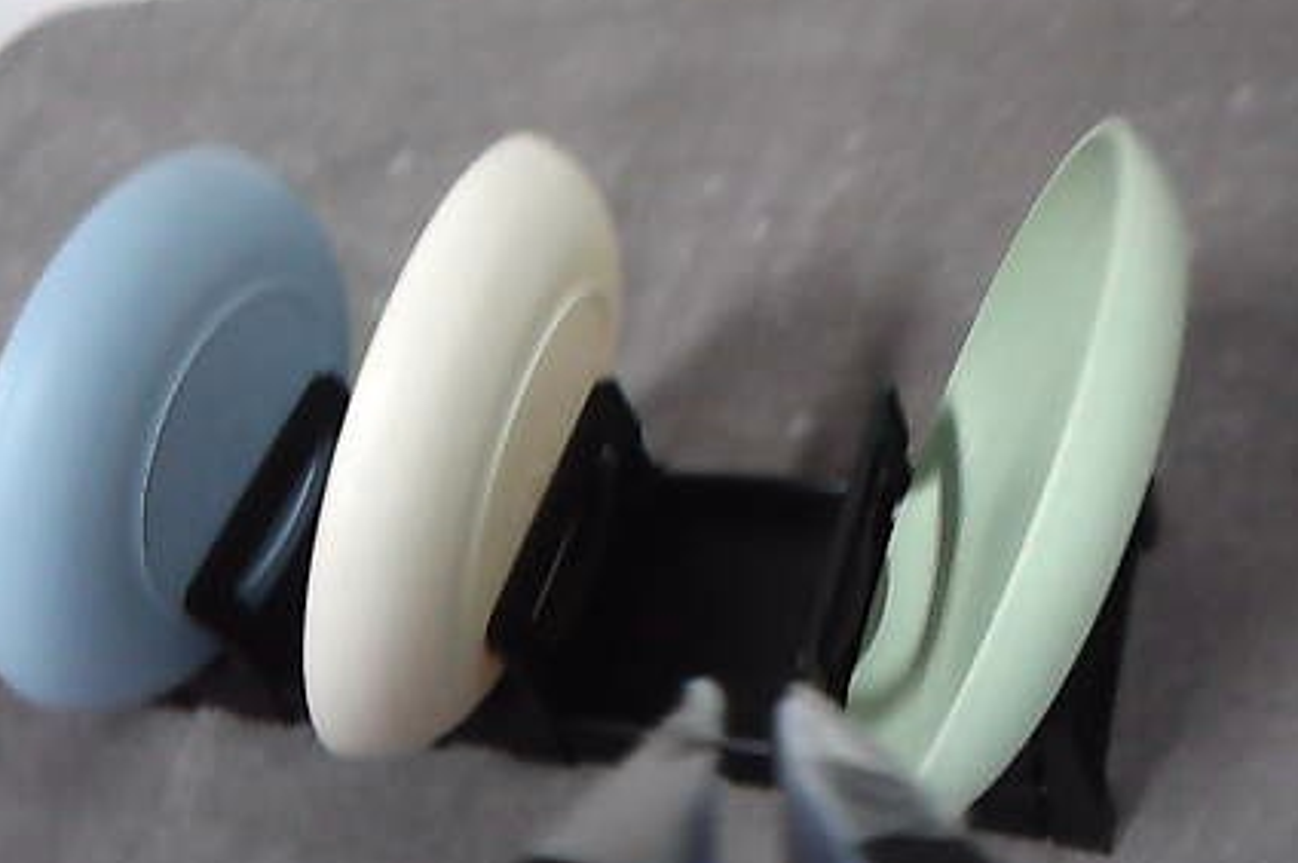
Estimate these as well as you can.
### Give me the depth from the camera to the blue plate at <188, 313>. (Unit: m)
I'd estimate 0.430 m.

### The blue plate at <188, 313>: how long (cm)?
About 18.2 cm, I think.

